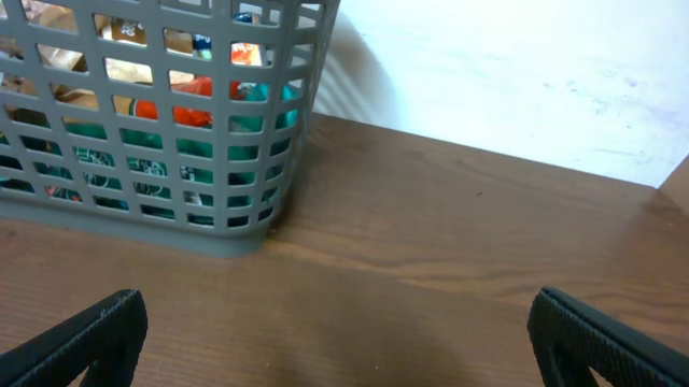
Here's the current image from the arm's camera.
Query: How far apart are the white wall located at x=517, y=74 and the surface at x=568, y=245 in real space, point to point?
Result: That's roughly 27.5cm.
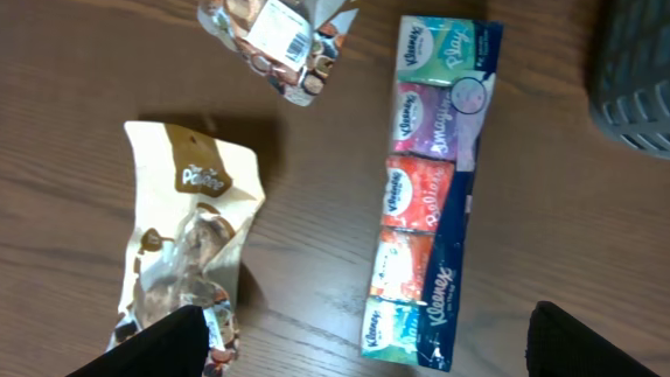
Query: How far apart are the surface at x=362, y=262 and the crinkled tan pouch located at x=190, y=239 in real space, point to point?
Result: That's roughly 15.6cm.
